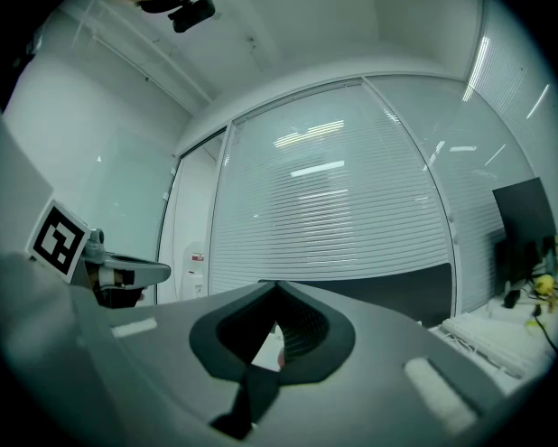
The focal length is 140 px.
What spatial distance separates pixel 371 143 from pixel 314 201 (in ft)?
1.419

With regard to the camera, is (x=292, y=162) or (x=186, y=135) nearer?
(x=292, y=162)

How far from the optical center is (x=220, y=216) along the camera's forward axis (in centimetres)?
83.2

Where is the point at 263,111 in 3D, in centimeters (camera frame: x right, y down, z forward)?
(-13.8, -97.6, 98.0)

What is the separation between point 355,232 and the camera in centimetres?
50.7

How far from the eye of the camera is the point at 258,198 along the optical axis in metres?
0.742

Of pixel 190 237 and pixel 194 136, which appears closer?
pixel 194 136

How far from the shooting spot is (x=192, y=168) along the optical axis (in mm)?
1734

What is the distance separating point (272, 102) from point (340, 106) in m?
0.600

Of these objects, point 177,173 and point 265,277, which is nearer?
point 265,277

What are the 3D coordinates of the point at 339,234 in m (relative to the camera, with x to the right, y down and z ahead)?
(0.244, 0.046, 0.532)

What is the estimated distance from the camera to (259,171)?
2.588ft

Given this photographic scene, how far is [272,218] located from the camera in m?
0.675

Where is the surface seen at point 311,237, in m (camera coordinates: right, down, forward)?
(0.137, 0.059, 0.577)

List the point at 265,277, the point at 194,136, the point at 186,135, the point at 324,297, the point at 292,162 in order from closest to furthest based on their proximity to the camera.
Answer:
1. the point at 324,297
2. the point at 265,277
3. the point at 292,162
4. the point at 194,136
5. the point at 186,135

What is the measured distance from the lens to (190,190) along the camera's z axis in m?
1.722

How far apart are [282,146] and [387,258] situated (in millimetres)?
796

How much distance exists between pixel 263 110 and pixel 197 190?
4.643 ft

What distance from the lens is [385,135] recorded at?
51.8 centimetres

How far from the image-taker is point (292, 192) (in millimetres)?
665

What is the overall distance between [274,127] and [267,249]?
83.0cm

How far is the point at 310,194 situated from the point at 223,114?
1465 mm

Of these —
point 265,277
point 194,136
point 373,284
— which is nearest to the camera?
point 373,284
